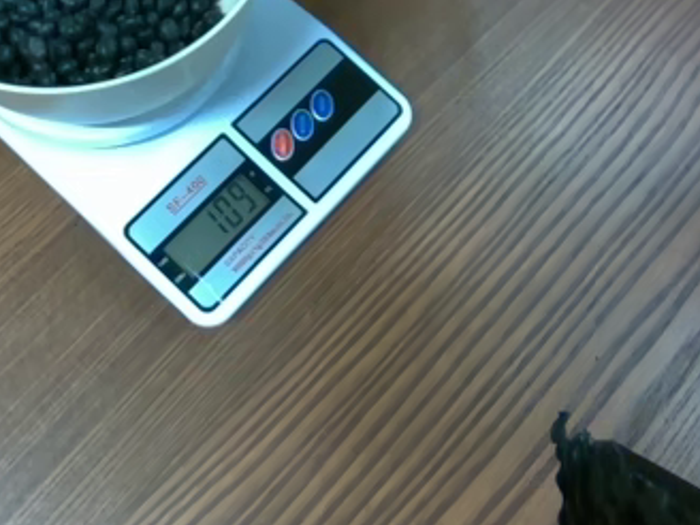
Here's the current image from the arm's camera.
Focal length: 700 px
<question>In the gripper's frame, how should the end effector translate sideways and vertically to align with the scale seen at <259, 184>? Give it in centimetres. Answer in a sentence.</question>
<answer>You'd move 0.1 centimeters right and 5.4 centimeters down.</answer>
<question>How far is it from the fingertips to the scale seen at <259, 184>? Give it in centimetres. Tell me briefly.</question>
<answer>roughly 23.8 centimeters</answer>
